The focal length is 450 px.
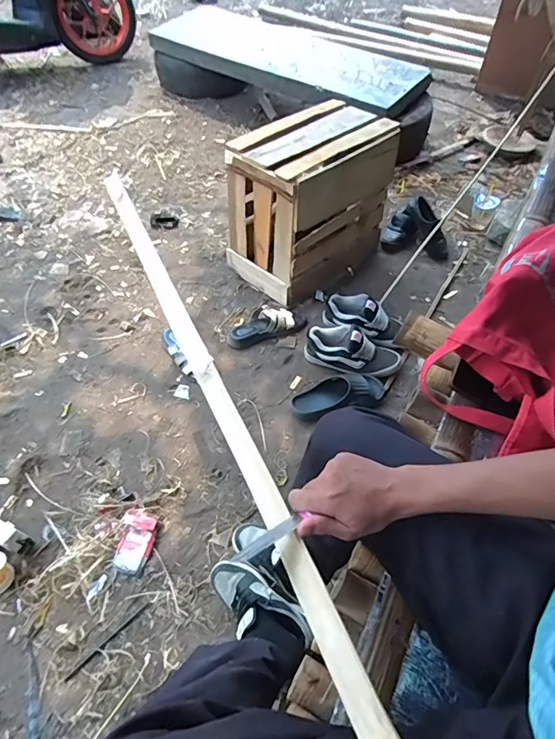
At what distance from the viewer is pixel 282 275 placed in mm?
1450

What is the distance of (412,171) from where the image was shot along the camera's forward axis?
6.553 ft

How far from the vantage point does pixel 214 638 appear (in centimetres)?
91.2

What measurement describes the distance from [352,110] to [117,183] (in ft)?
2.997

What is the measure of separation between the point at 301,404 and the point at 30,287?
103.0 centimetres

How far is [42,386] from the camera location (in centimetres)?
128.7

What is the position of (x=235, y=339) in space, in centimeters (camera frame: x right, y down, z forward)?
(-12.7, -9.0, 138.2)

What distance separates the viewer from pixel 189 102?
2.270 m

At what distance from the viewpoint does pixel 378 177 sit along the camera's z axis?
5.197ft

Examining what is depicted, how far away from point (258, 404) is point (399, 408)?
15.33 inches

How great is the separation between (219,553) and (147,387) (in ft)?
1.683

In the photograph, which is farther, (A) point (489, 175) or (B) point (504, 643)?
(A) point (489, 175)

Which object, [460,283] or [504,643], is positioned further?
[460,283]

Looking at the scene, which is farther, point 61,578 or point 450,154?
point 450,154

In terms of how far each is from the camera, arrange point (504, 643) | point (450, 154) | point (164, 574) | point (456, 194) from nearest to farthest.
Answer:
point (504, 643) → point (164, 574) → point (456, 194) → point (450, 154)

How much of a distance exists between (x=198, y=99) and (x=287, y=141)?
1.211 metres

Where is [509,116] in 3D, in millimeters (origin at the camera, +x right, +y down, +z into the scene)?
(1128, -1232, 2208)

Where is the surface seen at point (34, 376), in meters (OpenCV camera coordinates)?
(-0.706, 0.020, 1.320)

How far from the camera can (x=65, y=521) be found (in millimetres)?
1062

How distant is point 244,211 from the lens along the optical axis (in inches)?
57.05

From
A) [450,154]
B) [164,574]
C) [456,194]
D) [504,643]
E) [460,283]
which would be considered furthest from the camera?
[450,154]

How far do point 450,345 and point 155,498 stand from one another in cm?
78.8

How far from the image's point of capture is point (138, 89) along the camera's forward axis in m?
2.340
